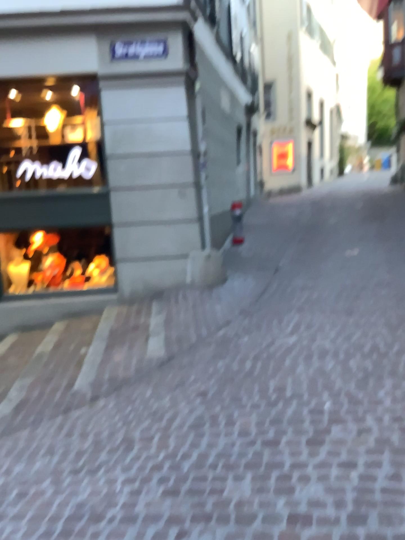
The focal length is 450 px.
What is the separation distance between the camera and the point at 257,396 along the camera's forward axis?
3117 millimetres

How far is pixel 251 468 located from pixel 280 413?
0.59m

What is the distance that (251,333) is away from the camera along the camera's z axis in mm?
4445

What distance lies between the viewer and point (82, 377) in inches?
161

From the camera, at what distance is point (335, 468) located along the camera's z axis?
86.1 inches

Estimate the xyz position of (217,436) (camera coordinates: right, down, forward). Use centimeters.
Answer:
(9, 101, 267)

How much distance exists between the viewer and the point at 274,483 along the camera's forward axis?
7.05ft

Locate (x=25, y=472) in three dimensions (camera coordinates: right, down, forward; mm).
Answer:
(-1040, 1230, 2682)

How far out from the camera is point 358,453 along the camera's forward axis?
2.28 meters

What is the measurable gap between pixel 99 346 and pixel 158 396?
1524mm

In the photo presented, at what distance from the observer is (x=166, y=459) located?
2.53 metres

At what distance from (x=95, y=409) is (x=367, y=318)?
2592 millimetres

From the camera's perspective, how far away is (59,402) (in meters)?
3.69

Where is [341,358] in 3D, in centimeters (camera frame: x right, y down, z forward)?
(109, 73, 352)

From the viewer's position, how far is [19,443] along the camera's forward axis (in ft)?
10.2

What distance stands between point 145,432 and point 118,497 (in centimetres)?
65
